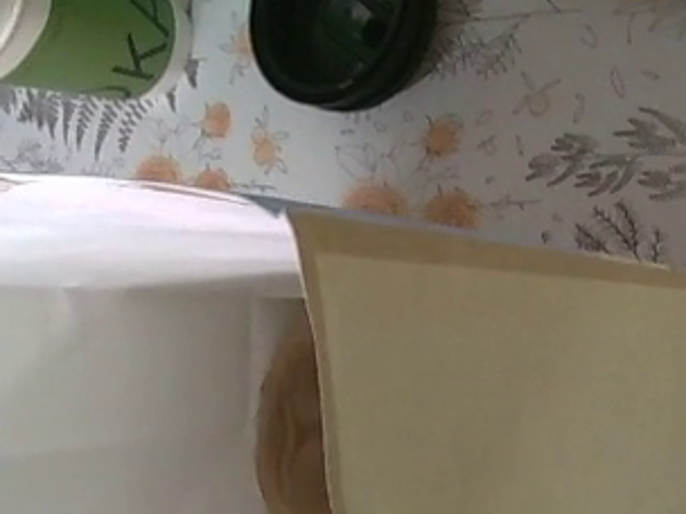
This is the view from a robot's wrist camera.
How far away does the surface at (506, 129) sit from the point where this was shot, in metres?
0.375 m.
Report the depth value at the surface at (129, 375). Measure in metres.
It's roughly 0.347 m from the lens.
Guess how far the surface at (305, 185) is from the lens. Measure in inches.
17.3 in, roughly.
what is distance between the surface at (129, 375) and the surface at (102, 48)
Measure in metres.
Around 0.183 m, point to point.
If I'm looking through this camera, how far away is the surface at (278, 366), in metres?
The camera is 0.405 m from the surface at (278, 366).
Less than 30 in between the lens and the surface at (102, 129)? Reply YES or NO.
YES
